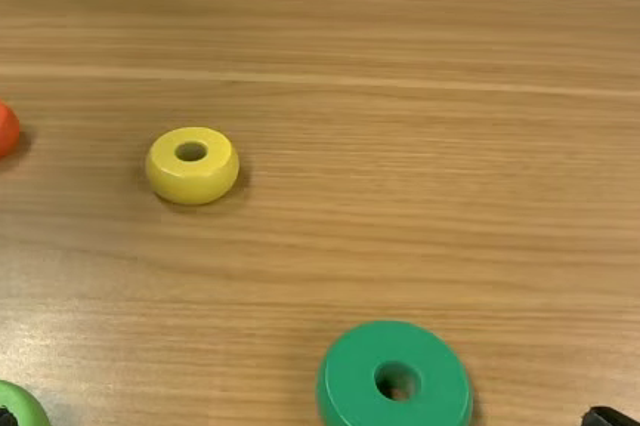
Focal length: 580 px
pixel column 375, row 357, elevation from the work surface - 2.1 centimetres.
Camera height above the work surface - 20.7 centimetres.
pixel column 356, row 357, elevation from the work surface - 2.1 centimetres.
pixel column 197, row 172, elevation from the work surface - 1.9 centimetres.
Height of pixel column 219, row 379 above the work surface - 0.0 centimetres.
